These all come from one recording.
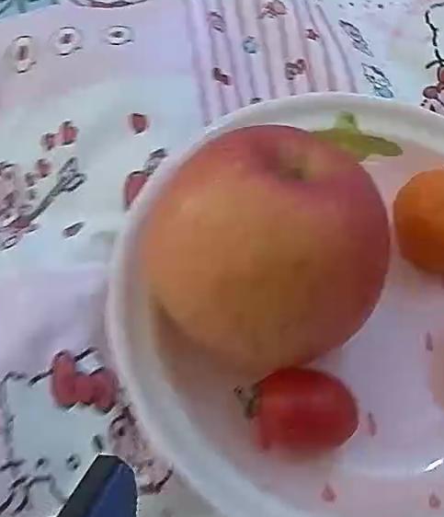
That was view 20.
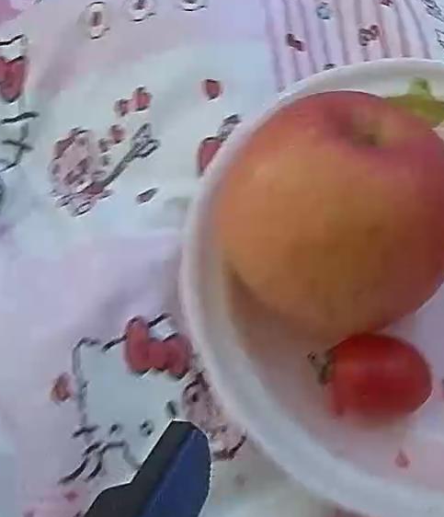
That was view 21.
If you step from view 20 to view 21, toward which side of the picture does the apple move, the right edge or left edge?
right edge

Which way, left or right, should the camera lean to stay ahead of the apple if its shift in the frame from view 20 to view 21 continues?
right

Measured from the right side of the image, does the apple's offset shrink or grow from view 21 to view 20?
grow

